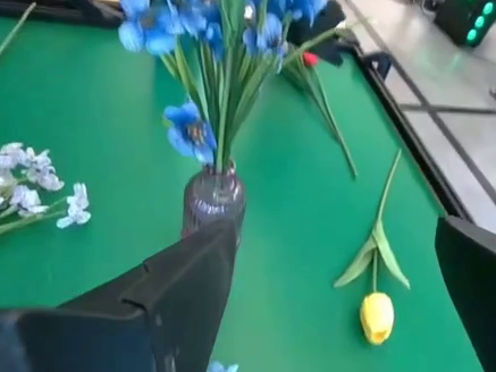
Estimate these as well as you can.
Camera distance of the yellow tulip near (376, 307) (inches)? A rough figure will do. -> 15
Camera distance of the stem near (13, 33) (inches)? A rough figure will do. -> 22
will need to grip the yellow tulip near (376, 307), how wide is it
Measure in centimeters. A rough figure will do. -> 3
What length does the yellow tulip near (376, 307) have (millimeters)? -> 49
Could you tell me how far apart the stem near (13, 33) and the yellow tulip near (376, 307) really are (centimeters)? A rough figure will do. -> 65
